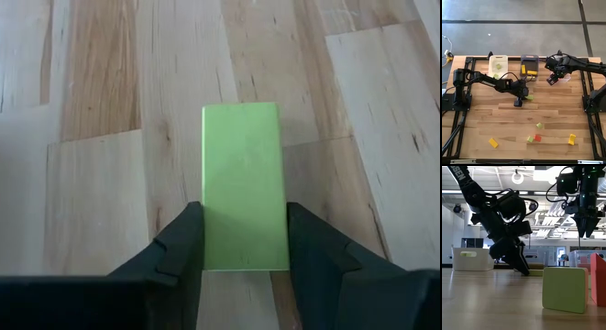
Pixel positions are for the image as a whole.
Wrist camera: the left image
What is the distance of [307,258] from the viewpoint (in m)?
0.080

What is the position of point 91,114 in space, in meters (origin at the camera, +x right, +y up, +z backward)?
(-0.057, 0.022, -0.132)

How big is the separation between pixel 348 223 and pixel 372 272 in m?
0.049

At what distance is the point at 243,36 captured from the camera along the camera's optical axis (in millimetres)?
136

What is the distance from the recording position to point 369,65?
4.96 inches

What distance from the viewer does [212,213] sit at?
0.097m

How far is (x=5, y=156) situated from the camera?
13.0cm

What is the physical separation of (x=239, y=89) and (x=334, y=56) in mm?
43

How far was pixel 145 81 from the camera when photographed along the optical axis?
13.4 cm

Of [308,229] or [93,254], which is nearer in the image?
[308,229]

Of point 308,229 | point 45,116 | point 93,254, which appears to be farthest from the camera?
point 45,116

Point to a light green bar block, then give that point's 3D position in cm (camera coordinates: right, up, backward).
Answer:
[241, 197], at (0.7, -1.1, -9.7)

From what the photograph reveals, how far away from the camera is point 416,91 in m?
0.120

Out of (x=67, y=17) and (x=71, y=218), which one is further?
(x=67, y=17)

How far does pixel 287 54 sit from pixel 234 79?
0.026 m

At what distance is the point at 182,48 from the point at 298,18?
5.5cm

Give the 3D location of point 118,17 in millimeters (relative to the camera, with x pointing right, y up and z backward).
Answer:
(-50, 74, -147)

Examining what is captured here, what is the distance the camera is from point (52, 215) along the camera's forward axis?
0.120 metres
